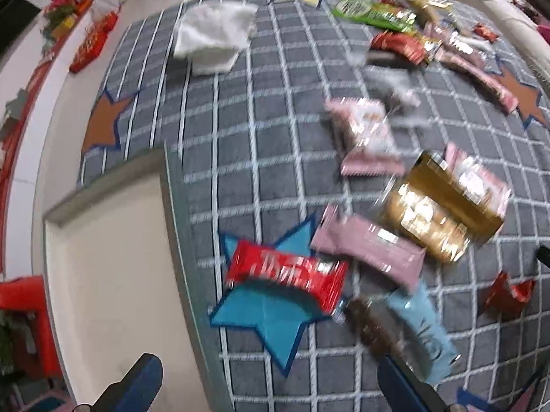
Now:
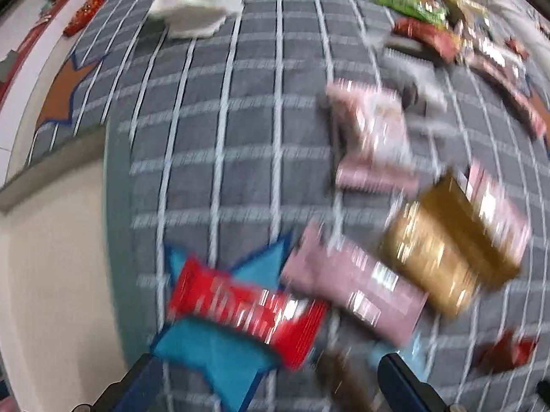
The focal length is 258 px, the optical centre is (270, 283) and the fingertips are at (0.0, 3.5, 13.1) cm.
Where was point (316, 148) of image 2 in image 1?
[325, 151]
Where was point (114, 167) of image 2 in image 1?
[173, 177]
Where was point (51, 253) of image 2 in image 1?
[114, 255]
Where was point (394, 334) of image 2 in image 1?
[403, 279]
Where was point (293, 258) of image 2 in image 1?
[319, 231]
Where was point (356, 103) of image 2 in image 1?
[348, 113]
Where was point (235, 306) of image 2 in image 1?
[280, 268]
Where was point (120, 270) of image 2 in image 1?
[186, 253]
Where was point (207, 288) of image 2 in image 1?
[257, 257]
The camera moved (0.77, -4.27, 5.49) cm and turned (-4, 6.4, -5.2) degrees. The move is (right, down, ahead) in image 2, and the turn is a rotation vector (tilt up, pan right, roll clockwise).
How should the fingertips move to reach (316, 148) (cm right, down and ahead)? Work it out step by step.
Same point in image 1: (325, 151)
Lens distortion: too large to triangulate
Estimated depth ≈ 17.2 cm
Right of the camera ≈ 3.4 cm
Down from the camera ≈ -10.1 cm
Offset = (right, down, depth) - fingertips = (3.4, -10.1, 17.2) - (0.0, 3.5, 13.1) = (3.4, -13.6, 4.1) cm
If I closed now, would that point be between the fingertips? no
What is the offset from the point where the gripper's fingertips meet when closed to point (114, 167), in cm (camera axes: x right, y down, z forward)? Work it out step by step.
Same point in image 1: (173, 177)
Lens distortion: too large to triangulate
Estimated depth ≈ 15.5 cm
Right of the camera ≈ -11.9 cm
Down from the camera ≈ -8.8 cm
Offset = (right, down, depth) - fingertips = (-11.9, -8.8, 15.5) - (0.0, 3.5, 13.1) = (-11.9, -12.3, 2.4) cm
If I closed now, would that point be between the fingertips? no
